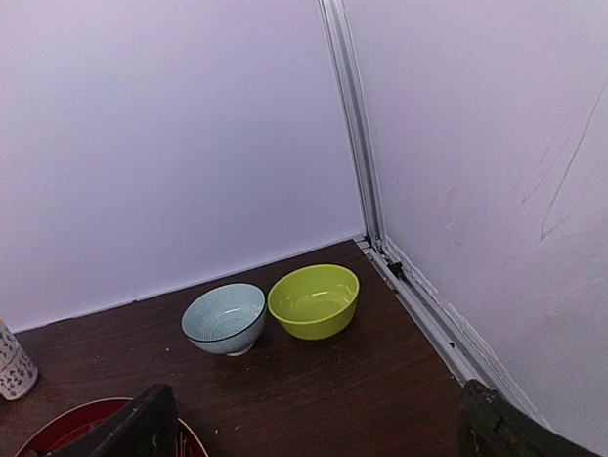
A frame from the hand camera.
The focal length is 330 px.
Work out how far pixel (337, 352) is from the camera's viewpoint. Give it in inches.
roughly 14.3 inches
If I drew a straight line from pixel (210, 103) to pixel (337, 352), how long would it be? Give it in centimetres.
roughly 41.8 centimetres
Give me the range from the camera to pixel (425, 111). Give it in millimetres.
roughly 339 millimetres
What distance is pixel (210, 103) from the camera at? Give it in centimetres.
roughly 49.9 centimetres
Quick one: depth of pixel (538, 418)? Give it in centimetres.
roughly 23.3 centimetres
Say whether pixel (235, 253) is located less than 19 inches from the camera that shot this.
nope
